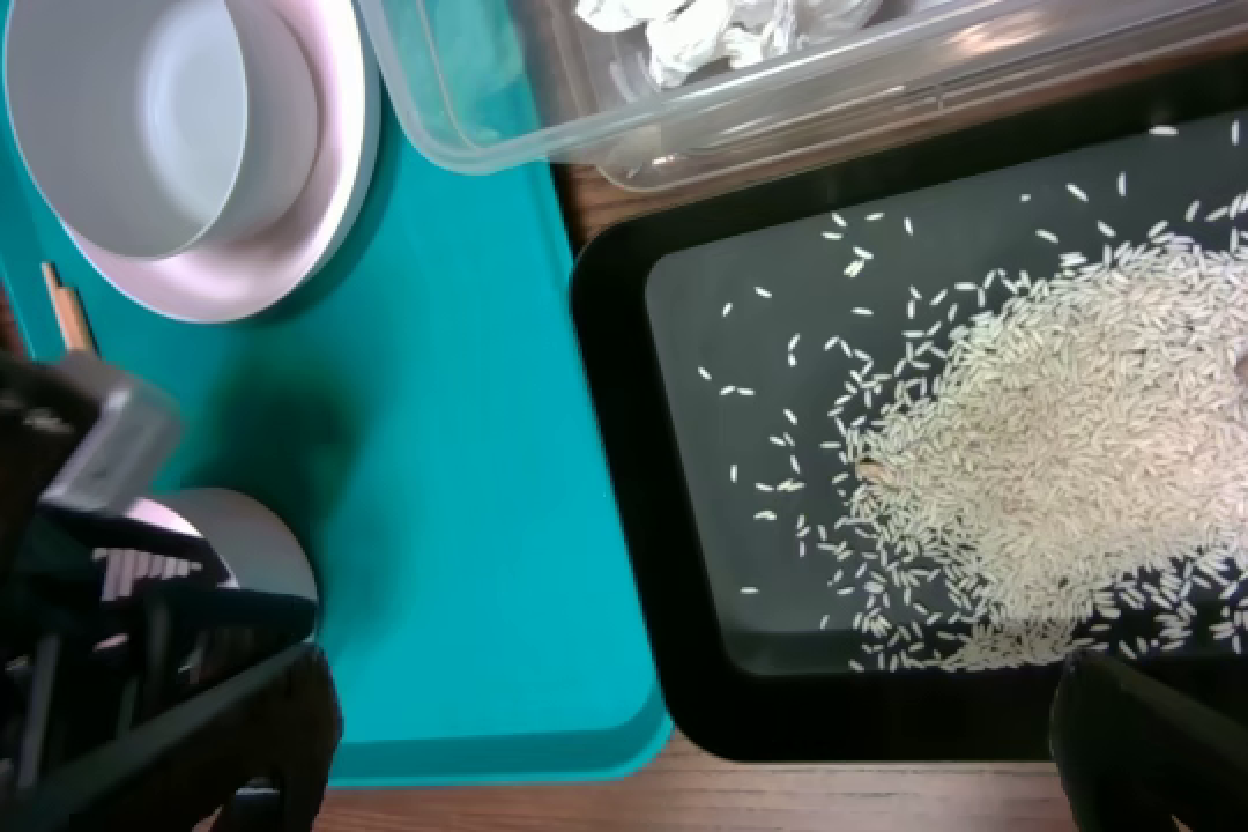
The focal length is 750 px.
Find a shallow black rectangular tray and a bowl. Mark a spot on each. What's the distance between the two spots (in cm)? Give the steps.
Shallow black rectangular tray: at (761, 706), depth ≈ 28.0 cm
Bowl: at (160, 102), depth ≈ 32.2 cm
Offset across the image ≈ 35.4 cm
Depth offset = 32.2 − 28.0 = 4.2 cm
Straight-line distance = √(offset across the image² + depth offset²) = √(35.4² + 4.2²) = 35.6 cm
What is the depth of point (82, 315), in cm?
36.8
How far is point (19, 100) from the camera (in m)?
0.288
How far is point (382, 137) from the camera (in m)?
0.299
